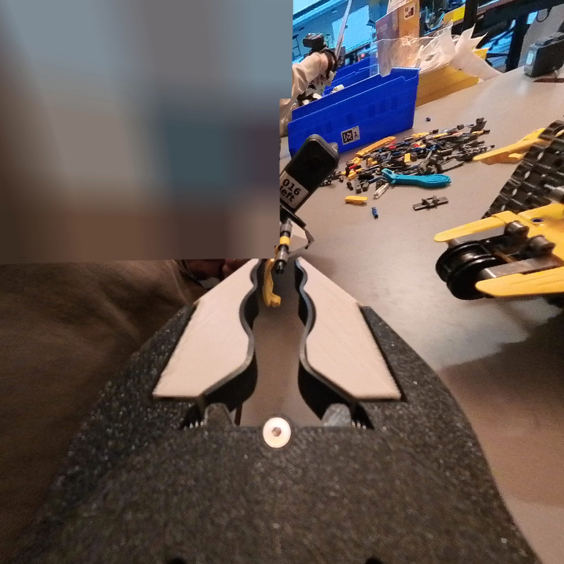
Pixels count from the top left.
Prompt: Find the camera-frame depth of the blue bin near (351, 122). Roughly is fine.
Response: 54 cm

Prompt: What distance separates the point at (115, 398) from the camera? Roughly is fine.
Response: 6 cm

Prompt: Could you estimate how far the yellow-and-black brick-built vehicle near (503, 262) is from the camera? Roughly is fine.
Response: 13 cm

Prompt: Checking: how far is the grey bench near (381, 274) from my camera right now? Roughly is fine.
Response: 25 cm

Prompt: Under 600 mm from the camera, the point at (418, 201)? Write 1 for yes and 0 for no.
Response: 1

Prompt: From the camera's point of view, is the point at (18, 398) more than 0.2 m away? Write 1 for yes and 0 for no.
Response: 0

